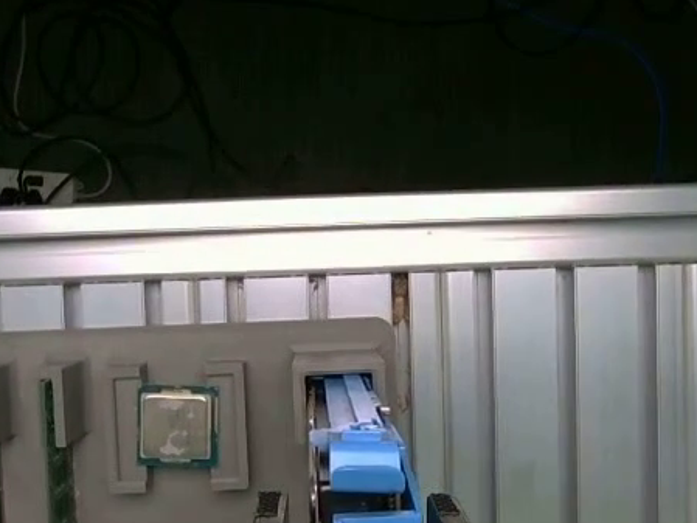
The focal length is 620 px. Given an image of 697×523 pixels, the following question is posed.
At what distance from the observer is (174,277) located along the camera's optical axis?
0.965 feet

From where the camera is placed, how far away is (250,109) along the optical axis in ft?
3.73

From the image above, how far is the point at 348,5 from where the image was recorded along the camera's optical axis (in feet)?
3.75

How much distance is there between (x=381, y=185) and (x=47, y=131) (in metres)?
0.63

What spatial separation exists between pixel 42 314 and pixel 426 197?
19.4 centimetres

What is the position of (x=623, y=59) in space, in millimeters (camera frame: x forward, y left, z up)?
(1164, -508, 373)

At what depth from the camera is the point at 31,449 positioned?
0.924 feet

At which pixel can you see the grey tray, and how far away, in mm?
[269, 351], 287 mm

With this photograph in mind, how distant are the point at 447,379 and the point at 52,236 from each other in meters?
0.20

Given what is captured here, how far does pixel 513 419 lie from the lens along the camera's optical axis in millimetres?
302

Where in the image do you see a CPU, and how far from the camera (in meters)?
(177, 424), 0.273 meters

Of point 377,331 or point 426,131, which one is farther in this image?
point 426,131

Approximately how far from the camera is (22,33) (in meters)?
1.13

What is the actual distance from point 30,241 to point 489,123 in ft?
3.24

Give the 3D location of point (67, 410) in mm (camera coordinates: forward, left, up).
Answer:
(264, 125, -66)

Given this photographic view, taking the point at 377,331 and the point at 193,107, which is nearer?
the point at 377,331

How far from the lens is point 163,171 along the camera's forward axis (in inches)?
44.49

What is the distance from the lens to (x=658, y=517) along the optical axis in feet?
1.00
